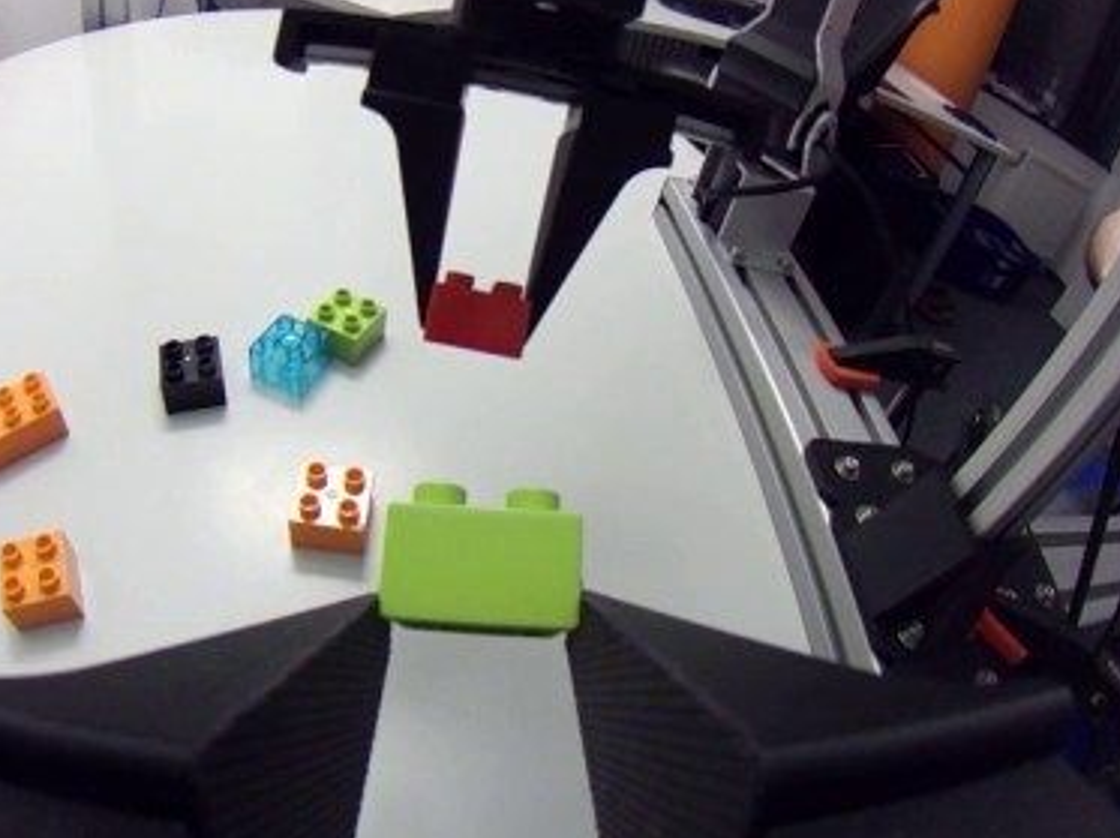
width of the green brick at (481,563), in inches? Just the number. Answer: 0.8
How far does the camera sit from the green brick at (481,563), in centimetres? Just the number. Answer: 10.9
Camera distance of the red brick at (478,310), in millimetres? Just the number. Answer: 210
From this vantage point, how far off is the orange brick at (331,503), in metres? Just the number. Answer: 0.271
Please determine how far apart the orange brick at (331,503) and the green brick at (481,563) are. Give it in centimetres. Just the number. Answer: 17.3
